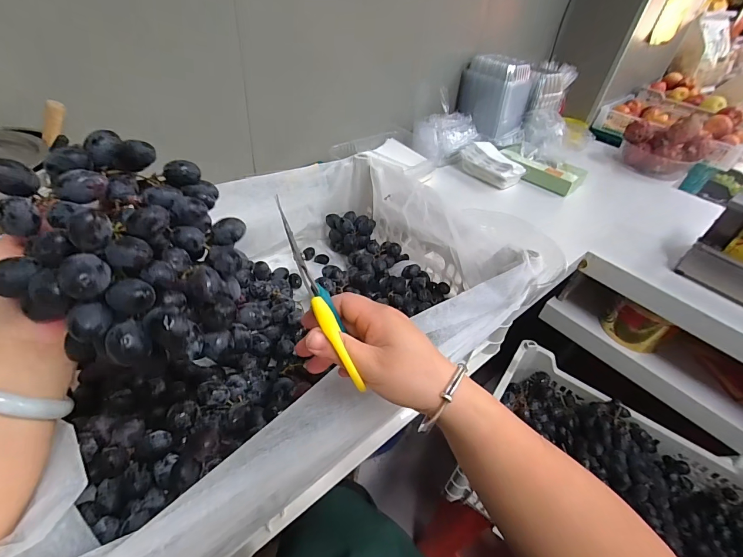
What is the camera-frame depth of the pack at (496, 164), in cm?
99.8
